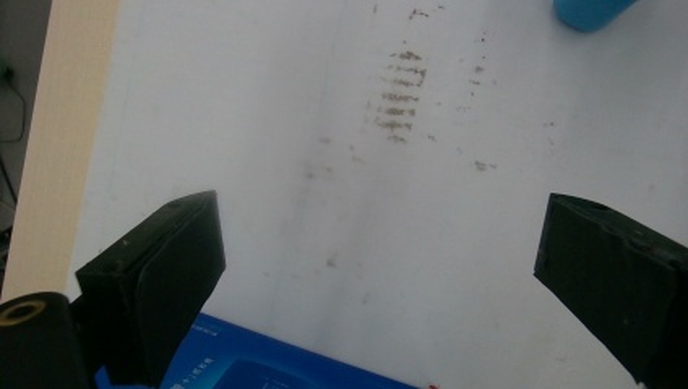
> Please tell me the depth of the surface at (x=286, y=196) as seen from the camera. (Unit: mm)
300
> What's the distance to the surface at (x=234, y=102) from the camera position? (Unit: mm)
304
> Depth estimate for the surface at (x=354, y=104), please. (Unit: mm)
288
